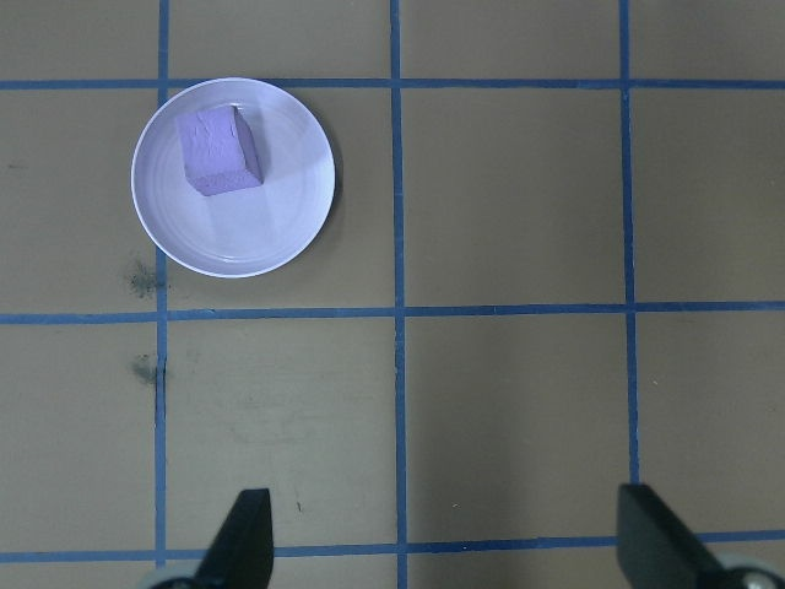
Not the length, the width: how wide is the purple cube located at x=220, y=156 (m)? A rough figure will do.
0.07 metres
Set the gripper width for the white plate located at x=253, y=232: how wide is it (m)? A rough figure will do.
0.20 metres
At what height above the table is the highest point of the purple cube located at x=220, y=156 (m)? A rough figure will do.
0.06 metres
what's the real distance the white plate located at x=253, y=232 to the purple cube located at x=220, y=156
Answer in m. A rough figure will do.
0.09 metres
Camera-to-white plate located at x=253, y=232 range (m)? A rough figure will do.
0.58 metres
